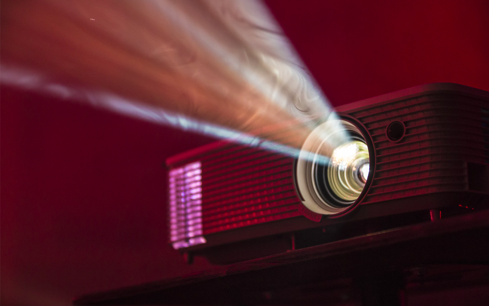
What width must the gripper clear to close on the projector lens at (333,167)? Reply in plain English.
From the image, the width of the projector lens at (333,167) is estimated at 7.5 cm.
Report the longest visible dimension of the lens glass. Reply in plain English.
The real-world length of the lens glass comes to approximately 4.8 cm.
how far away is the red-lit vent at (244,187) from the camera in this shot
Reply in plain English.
The distance between the camera and the red-lit vent at (244,187) comes out to 61.0 cm.
